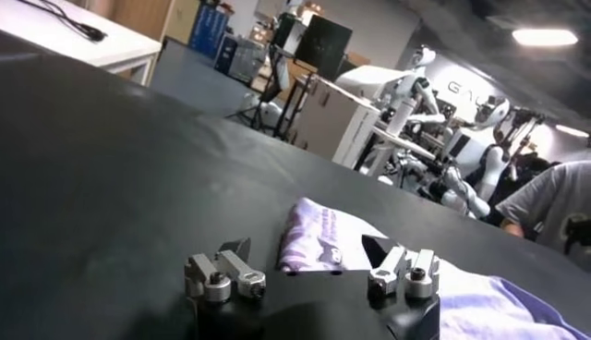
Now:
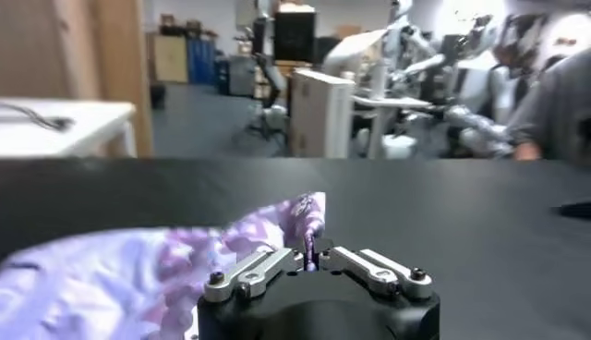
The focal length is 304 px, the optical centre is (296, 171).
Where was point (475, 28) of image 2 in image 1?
[487, 104]
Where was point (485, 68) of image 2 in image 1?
[483, 143]
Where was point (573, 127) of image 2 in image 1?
[563, 226]
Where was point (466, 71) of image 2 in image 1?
[468, 139]
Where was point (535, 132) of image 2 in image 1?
[524, 218]
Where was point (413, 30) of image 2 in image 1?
[427, 84]
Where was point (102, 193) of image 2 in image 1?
[166, 131]
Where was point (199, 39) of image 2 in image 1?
[215, 8]
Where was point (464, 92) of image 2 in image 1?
[459, 157]
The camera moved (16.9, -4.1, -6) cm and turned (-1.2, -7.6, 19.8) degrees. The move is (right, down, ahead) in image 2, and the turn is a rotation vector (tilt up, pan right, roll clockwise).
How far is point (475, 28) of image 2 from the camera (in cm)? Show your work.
Same point in image 1: (487, 104)
Lens distortion: small
Corrected for the turn = (487, 104) rotated by (1.2, 7.6, -19.8) degrees = (509, 16)
Disparity in x = 509 - 475 = 34 px
Pixels from centre = 509 - 296 = 213 px
Depth = (focal length * move right - pixels from centre * move ahead) / disparity = (304 * 16.9 - 213 * (-6)) / 34 = (5137.6 - (-1278)) / 34 = 6415.6 / 34 = 188.7 cm
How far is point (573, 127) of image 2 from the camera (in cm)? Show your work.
Same point in image 1: (563, 226)
Lens distortion: small
Corrected for the turn = (563, 226) rotated by (1.2, 7.6, -19.8) degrees = (646, 112)
Disparity in x = 646 - 573 = 73 px
Pixels from centre = 646 - 296 = 350 px
Depth = (focal length * move right - pixels from centre * move ahead) / disparity = (304 * 16.9 - 350 * (-6)) / 73 = (5137.6 - (-2100)) / 73 = 7237.6 / 73 = 99.1 cm
